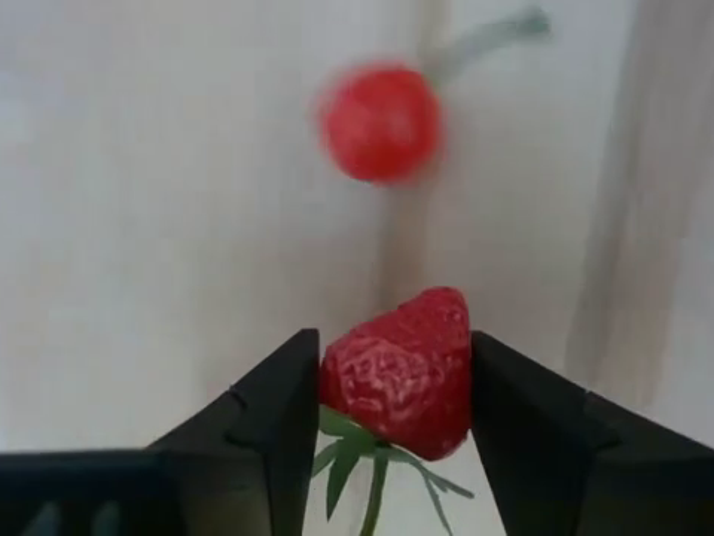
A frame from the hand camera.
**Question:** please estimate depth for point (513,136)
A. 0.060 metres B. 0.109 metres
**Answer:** B. 0.109 metres

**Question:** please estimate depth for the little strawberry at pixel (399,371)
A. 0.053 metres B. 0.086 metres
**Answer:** B. 0.086 metres

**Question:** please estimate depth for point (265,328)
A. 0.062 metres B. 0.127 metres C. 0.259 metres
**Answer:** B. 0.127 metres

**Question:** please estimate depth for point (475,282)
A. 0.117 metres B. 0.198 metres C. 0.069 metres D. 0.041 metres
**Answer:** A. 0.117 metres

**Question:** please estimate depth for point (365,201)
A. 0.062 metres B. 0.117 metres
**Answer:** B. 0.117 metres

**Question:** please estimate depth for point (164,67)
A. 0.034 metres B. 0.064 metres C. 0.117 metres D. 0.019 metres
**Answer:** C. 0.117 metres

